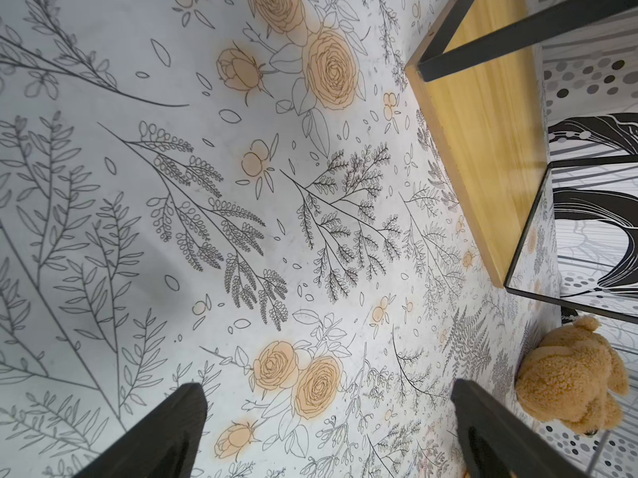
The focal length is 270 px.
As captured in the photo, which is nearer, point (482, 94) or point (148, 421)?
point (148, 421)

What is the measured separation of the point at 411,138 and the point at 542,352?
0.466 meters

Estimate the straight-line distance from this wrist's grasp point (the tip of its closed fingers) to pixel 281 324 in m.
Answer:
0.061

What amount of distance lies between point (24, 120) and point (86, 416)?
99 millimetres

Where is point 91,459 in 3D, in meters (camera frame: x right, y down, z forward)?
(-0.088, 0.080, 0.105)

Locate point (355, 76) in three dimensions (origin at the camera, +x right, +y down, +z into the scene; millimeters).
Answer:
(22, -92, 162)

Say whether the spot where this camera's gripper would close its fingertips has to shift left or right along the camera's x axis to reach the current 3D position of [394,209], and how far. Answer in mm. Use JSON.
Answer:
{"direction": "right", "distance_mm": 56}

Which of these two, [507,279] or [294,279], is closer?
[294,279]

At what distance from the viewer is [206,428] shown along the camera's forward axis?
0.434 ft

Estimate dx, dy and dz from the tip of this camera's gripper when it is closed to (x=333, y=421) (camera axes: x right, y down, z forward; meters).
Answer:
(0.009, 0.069, 0.094)

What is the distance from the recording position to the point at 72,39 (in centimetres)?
8.9

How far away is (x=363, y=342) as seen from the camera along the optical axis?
199mm

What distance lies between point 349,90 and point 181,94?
0.095 meters

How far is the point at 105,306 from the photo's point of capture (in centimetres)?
10.2

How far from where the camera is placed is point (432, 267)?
0.808 ft

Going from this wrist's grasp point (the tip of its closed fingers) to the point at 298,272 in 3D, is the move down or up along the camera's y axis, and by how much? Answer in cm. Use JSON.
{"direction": "up", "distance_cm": 3.3}

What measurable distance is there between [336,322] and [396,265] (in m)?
0.067

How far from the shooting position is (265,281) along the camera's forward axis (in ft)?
0.468

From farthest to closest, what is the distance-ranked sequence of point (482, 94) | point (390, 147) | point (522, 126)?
point (522, 126) → point (482, 94) → point (390, 147)

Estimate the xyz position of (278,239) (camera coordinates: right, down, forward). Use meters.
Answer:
(-0.021, 0.001, 0.144)

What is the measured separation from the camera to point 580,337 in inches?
19.18

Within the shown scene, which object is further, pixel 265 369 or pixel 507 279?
pixel 507 279

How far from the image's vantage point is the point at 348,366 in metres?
0.192

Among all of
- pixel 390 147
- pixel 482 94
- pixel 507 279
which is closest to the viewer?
pixel 390 147

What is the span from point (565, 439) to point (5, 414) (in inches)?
39.48

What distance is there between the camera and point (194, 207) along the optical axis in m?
0.117

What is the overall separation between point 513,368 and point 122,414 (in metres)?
0.554
